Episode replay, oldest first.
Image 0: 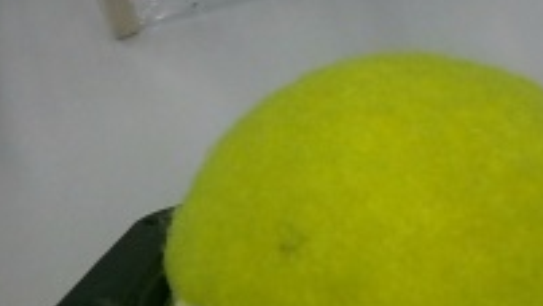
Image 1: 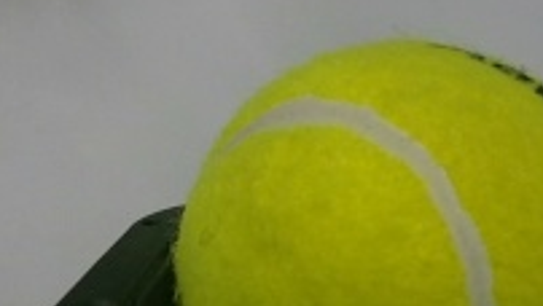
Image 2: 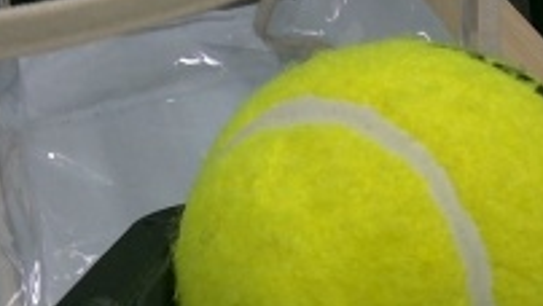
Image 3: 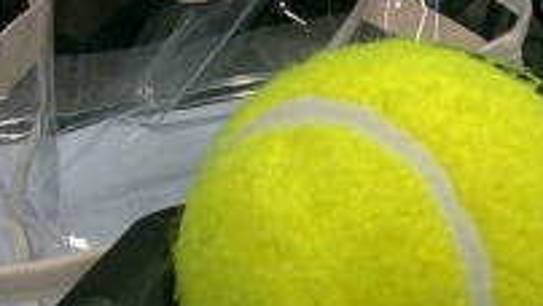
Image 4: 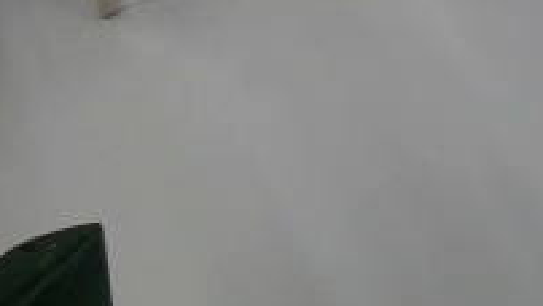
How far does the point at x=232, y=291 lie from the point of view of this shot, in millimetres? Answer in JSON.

{"value_mm": 223}

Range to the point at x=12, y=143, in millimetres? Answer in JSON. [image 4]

{"value_mm": 267}

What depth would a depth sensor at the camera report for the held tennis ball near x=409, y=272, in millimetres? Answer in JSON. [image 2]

{"value_mm": 61}

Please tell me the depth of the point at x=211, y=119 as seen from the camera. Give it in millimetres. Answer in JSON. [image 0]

{"value_mm": 237}

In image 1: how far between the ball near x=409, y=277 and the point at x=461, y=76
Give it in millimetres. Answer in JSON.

{"value_mm": 26}

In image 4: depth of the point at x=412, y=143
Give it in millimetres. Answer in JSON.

{"value_mm": 252}

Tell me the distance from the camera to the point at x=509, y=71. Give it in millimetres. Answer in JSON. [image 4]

{"value_mm": 270}

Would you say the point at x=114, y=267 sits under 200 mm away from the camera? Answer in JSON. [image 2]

{"value": true}

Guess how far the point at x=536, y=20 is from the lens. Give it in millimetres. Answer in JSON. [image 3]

{"value_mm": 1479}

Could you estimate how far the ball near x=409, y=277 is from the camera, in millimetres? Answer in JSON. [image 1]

{"value_mm": 59}

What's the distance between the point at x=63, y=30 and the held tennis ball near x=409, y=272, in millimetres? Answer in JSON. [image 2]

{"value_mm": 103}

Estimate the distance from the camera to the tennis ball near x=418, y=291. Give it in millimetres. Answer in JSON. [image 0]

{"value_mm": 57}

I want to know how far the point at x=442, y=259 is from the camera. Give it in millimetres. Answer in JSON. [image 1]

{"value_mm": 59}

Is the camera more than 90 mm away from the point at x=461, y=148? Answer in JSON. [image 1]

{"value": false}

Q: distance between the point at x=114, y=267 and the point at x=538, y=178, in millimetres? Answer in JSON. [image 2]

{"value_mm": 55}

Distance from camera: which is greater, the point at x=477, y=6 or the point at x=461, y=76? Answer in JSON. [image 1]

{"value": "point at x=477, y=6"}

